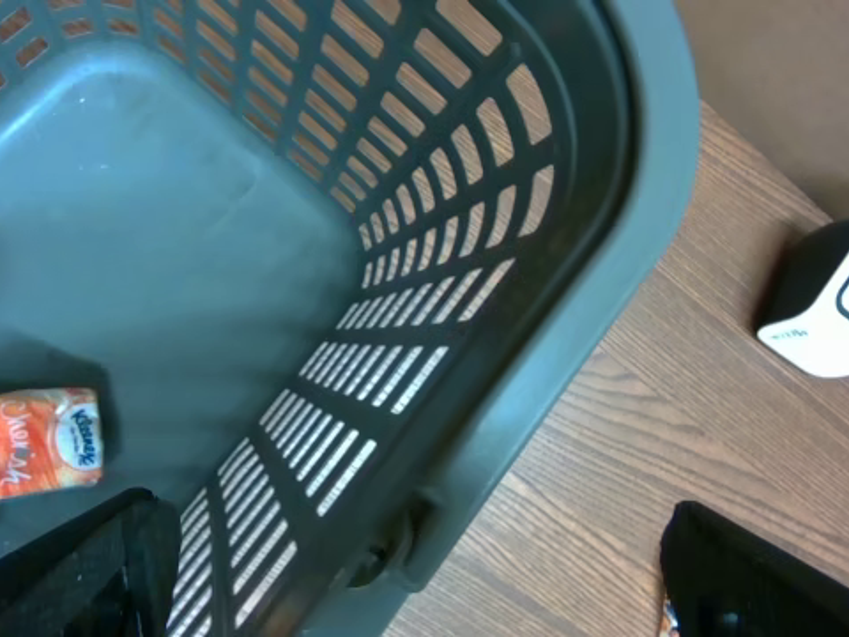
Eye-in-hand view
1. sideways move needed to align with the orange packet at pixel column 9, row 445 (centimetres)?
left: 20.0
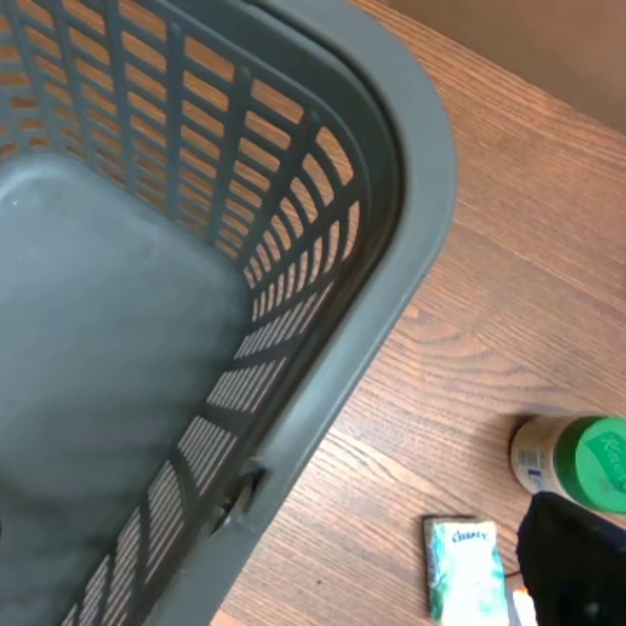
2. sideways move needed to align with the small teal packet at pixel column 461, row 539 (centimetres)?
right: 15.7
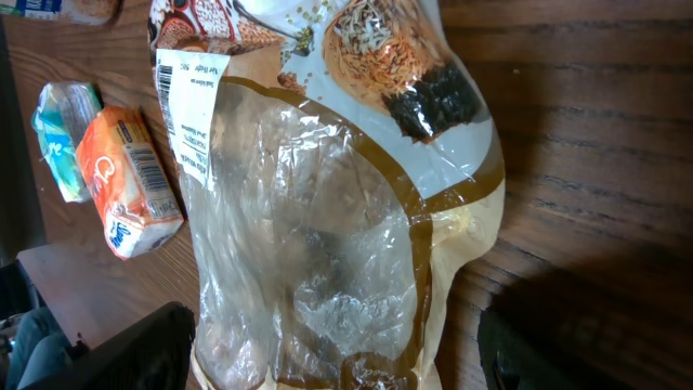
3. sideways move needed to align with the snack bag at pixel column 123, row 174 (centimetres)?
left: 11.5
